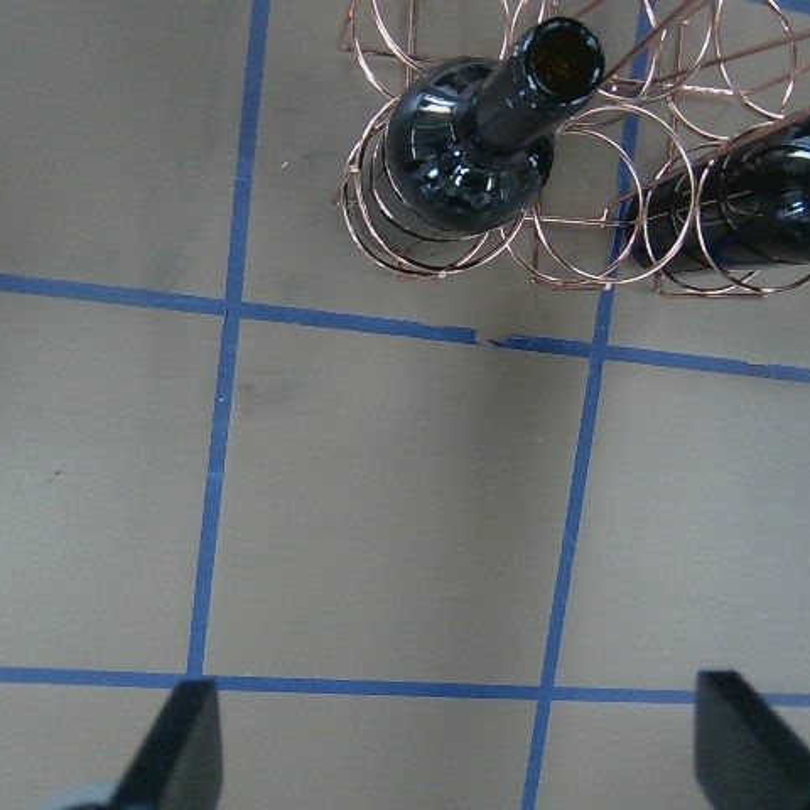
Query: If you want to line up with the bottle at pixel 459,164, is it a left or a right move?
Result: right
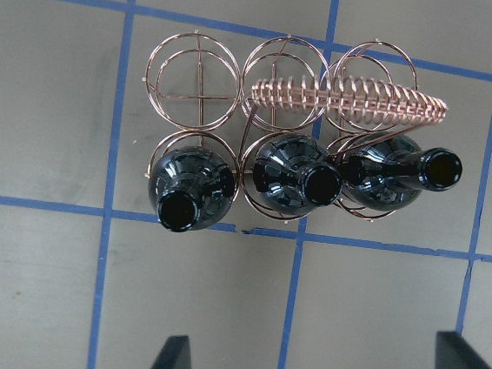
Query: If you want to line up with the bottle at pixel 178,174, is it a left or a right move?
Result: left
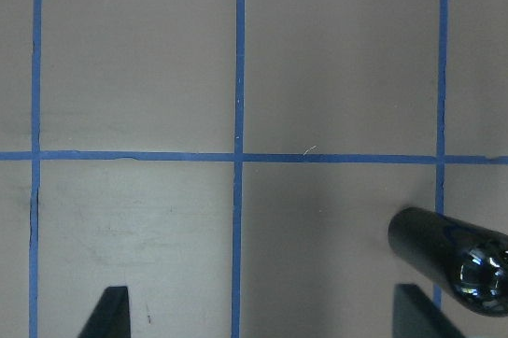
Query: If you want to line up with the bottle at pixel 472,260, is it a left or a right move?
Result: right
